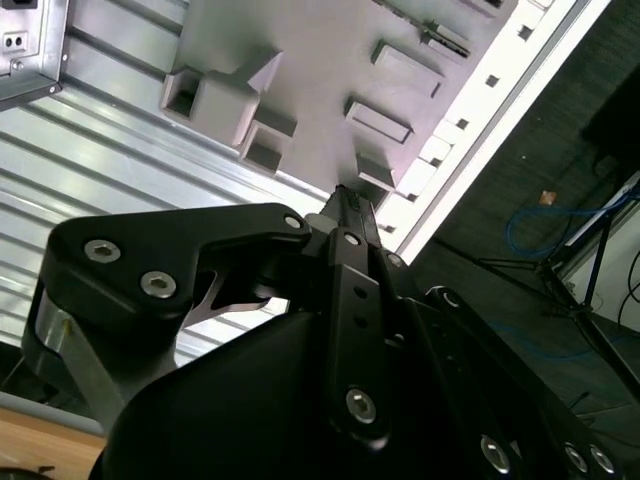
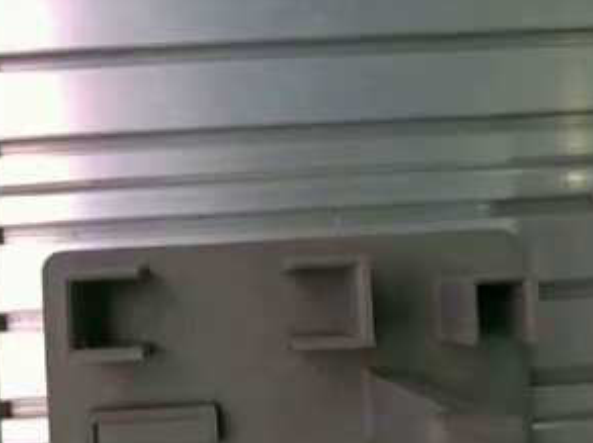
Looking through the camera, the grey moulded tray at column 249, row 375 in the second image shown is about 14.0 inches away.
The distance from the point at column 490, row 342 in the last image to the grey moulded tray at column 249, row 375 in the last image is 4.3 inches.
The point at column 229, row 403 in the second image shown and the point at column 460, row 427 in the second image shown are 5.9 inches apart.
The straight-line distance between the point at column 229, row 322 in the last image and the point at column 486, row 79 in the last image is 6.5 inches.
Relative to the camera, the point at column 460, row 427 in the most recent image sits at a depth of 8.9 inches.
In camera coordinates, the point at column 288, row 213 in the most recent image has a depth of 14.7 inches.
